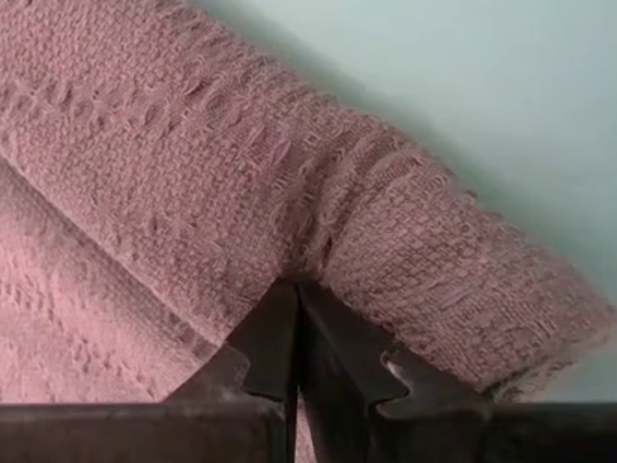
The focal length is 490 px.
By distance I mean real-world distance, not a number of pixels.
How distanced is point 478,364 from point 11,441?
0.080 metres

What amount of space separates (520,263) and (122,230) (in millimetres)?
85

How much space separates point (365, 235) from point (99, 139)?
6.7 centimetres

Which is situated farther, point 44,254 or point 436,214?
point 44,254

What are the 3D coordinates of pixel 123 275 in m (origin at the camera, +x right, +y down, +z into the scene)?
(-0.047, 0.011, 0.119)

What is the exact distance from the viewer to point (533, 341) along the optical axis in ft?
0.290

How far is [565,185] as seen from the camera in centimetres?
8.8

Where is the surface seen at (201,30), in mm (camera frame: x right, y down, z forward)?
(-24, -45, 105)

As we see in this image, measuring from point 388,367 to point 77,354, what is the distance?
0.325 ft

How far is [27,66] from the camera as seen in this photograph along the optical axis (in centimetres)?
11.7

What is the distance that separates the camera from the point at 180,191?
10.7 centimetres

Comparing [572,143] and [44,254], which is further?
[44,254]

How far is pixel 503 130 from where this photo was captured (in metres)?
0.092

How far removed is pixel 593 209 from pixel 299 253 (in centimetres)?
5.3

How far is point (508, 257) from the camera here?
8.9 centimetres

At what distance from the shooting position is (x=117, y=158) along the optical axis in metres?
0.112

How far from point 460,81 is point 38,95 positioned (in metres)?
0.100

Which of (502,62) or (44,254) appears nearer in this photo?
(502,62)

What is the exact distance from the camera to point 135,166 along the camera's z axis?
0.361 feet

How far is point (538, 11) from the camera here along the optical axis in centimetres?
8.6

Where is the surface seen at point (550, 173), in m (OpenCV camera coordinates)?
(0.041, -0.010, 0.089)
